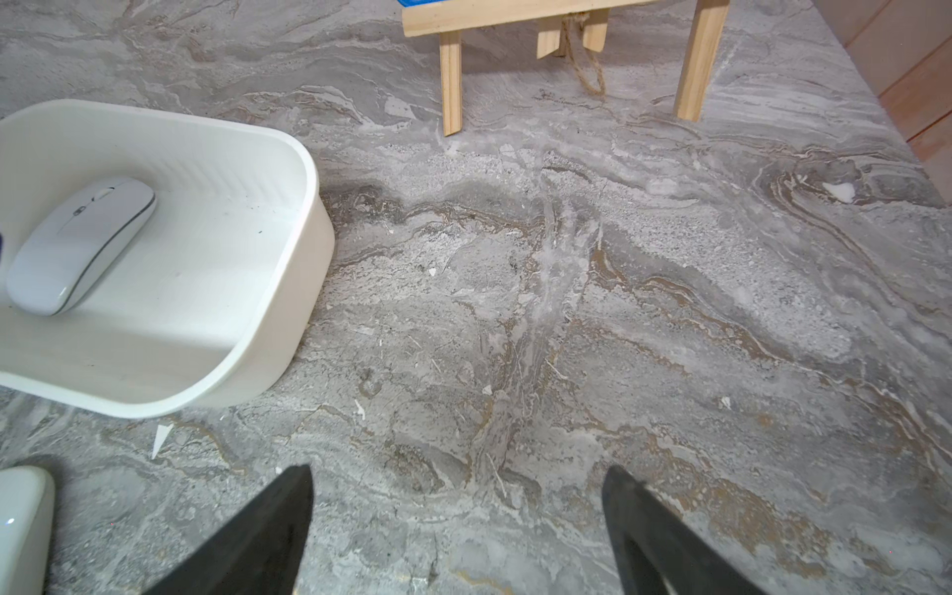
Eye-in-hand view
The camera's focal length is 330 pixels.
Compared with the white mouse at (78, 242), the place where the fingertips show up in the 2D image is lower.
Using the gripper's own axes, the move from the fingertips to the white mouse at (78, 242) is 10.7 inches to the left, 0.5 inches up and 6.4 inches forward.
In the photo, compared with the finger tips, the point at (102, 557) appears lower.
